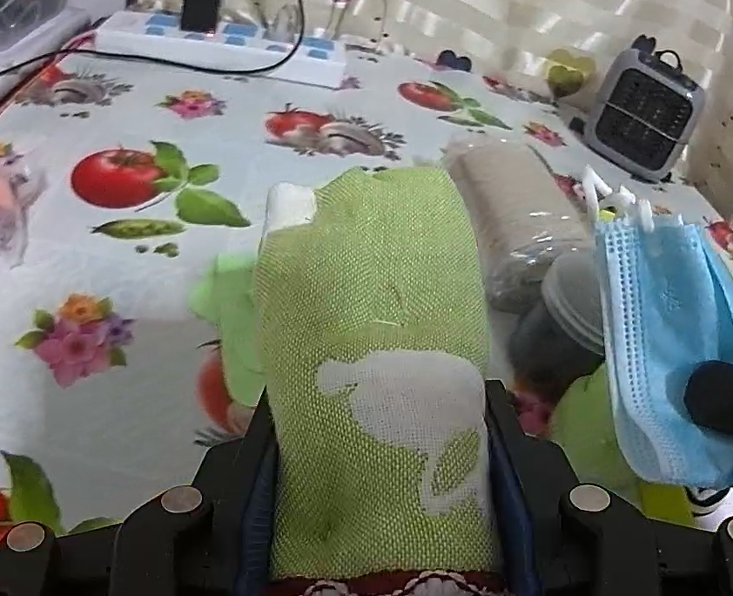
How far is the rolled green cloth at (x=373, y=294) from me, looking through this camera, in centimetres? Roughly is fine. That's 11 centimetres.
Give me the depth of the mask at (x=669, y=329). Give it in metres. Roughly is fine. It's about 0.13 metres away.
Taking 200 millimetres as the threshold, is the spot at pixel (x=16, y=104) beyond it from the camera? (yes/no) yes
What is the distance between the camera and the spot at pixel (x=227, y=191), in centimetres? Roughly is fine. About 34 centimetres from the camera.
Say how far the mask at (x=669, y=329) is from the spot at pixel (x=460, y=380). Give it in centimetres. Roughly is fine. ~7 centimetres
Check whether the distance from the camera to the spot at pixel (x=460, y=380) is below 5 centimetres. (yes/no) no
